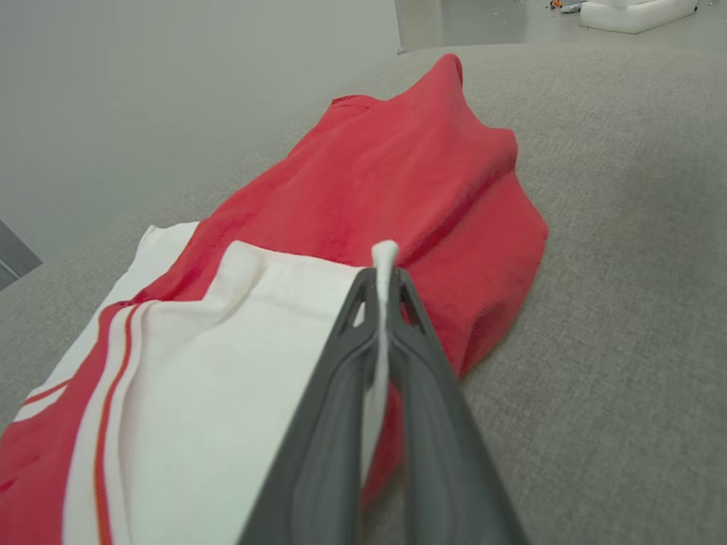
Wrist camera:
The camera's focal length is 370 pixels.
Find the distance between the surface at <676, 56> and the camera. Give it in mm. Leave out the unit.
318

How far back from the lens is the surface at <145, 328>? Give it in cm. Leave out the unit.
15.2

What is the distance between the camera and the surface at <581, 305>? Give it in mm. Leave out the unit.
154

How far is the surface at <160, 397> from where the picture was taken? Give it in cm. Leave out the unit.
13.1

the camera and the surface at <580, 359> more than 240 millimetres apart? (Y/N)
N.

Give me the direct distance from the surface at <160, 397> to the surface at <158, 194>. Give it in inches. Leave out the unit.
9.7

